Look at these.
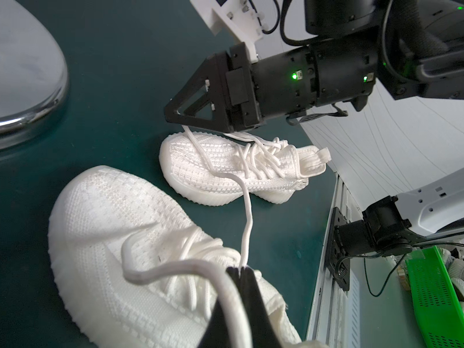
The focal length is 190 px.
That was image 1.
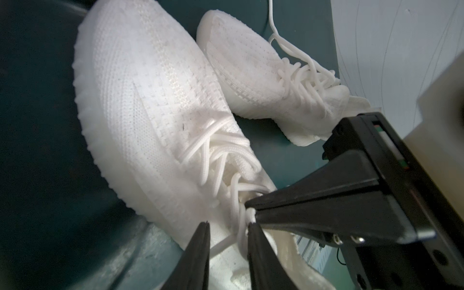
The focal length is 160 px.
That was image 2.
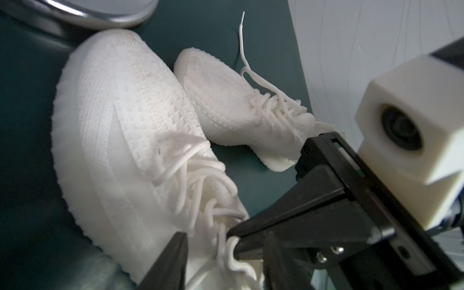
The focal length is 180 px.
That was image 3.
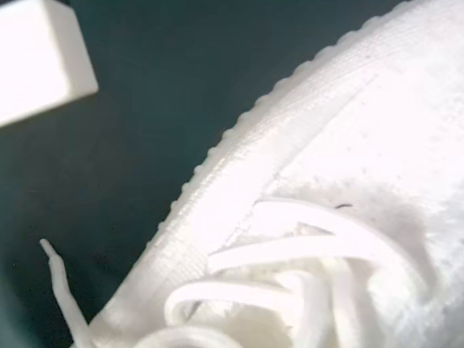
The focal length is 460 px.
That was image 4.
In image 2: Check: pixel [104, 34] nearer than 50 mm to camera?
no
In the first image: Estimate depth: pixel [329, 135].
~673 mm
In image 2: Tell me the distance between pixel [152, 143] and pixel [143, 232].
~69 mm
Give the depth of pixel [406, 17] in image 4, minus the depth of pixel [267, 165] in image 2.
-80 mm
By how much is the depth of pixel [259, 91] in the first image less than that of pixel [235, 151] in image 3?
81 mm
